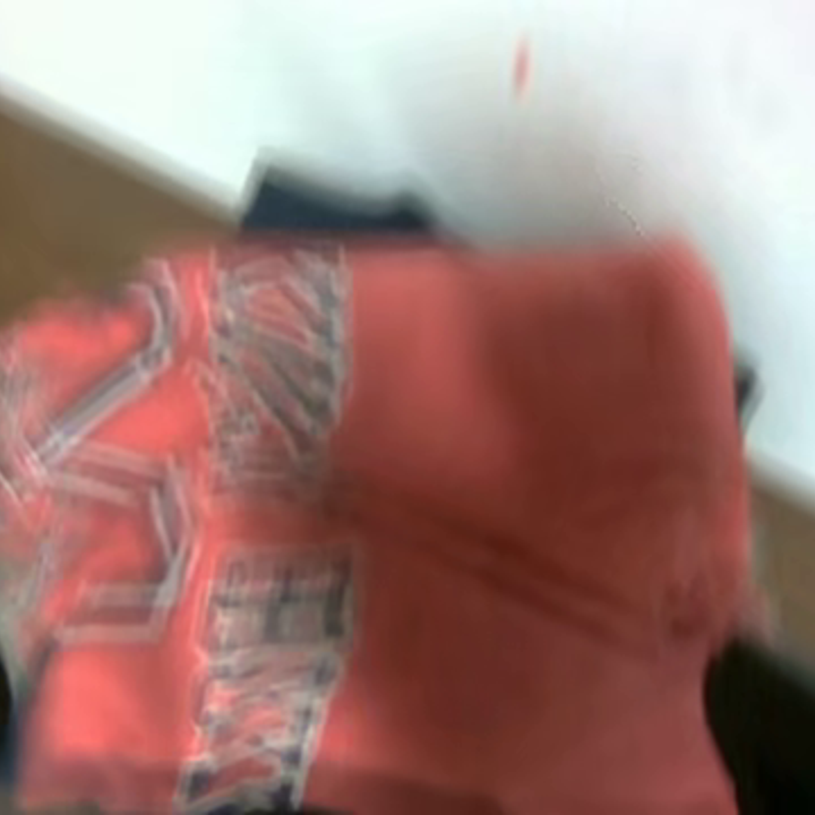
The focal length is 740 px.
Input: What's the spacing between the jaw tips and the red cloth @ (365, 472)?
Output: 0.132 meters
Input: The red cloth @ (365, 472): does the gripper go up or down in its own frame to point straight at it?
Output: down
